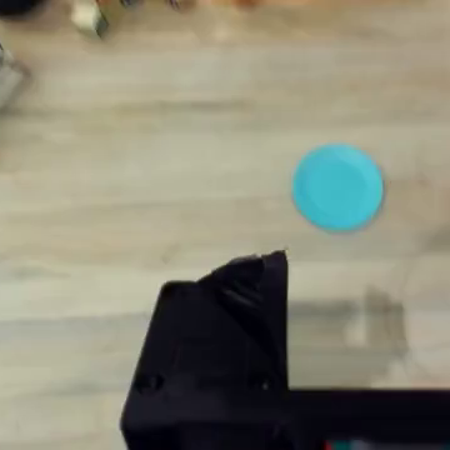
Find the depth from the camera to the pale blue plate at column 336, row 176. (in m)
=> Approximately 0.586 m.
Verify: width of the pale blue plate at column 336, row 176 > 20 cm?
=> No.
